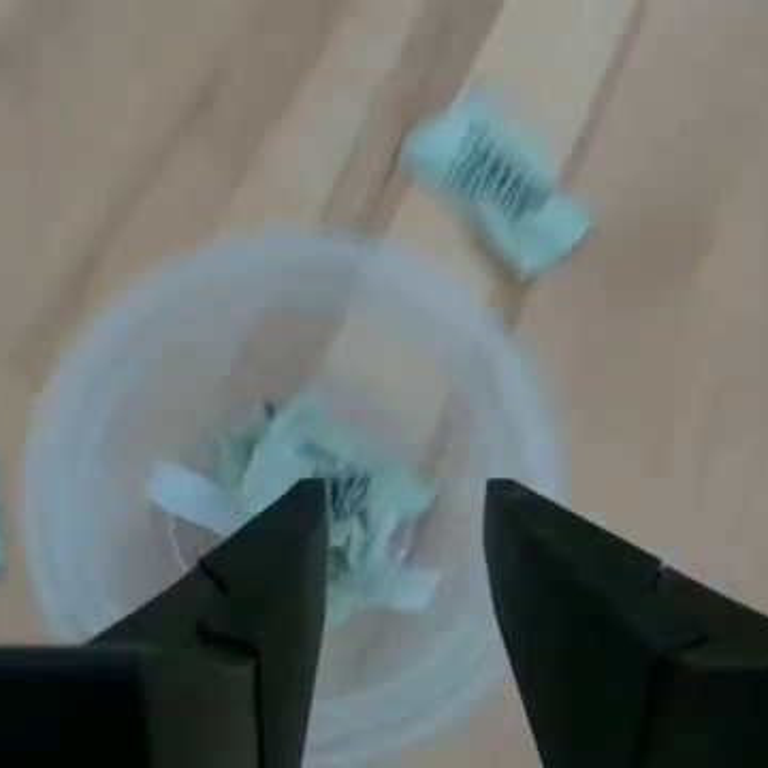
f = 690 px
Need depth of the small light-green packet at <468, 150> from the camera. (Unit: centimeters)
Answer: approximately 21.7 cm
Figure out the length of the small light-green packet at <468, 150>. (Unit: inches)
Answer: approximately 2.4 in
